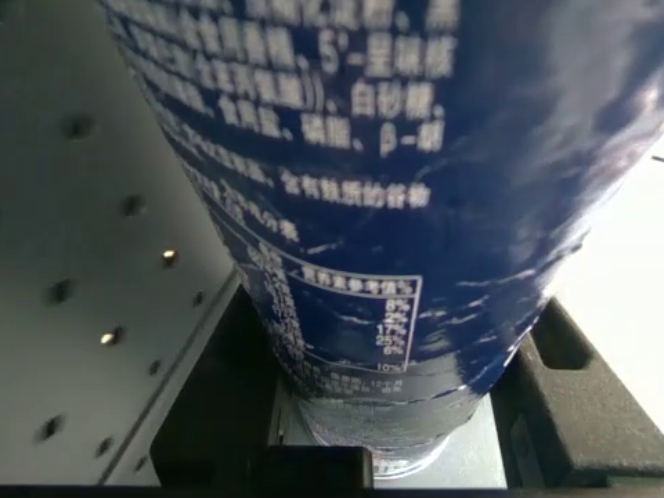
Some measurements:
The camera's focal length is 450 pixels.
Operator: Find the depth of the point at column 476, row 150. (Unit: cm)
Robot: Roughly 3.7 cm from the viewpoint.
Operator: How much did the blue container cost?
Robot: I can't tell its price from the photo.
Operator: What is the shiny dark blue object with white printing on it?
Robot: It looks like a packaged food or drink container, probably a can.
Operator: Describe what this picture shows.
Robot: A close-up of a dark blue container with white Chinese text and a nutrition table, standing between black gripper parts, with a grey panel dotted with holes on the left and a bright white area on the right.
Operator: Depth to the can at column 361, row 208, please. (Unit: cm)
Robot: That's 4.3 cm.
